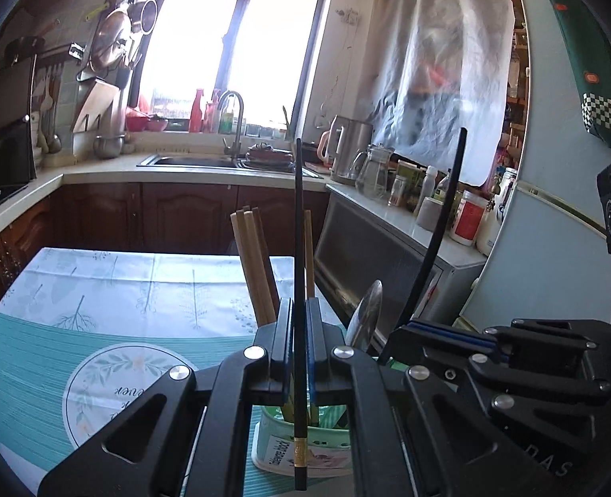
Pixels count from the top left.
The range from the camera to the spot at pixel x=175, y=283 is 417 mm.
From the viewpoint of this photo, the spot at pixel x=230, y=364 is 72 mm away.
Between the spot at pixel x=174, y=134 and the spot at pixel x=228, y=351, the one that lies farther from the camera is the spot at pixel x=174, y=134.
The distance from the camera to the spot at pixel x=339, y=202 comes out to 864 mm.
Between the spot at pixel x=259, y=183 and the spot at pixel x=201, y=375, the one closer to the camera is the spot at pixel x=201, y=375.
